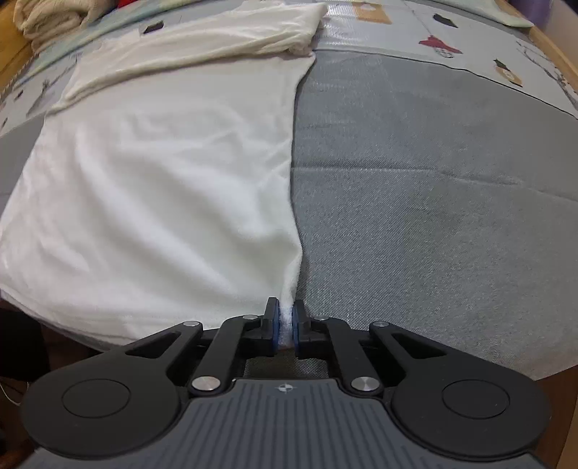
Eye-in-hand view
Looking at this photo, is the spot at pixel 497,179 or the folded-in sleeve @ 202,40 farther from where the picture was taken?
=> the folded-in sleeve @ 202,40
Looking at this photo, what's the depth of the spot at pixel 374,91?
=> 24.8 cm
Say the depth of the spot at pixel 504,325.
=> 15.3 cm
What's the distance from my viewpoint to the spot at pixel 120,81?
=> 30.8 cm
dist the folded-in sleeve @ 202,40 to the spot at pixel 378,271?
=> 39.0 cm
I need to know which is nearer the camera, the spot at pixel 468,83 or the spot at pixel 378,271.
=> the spot at pixel 378,271
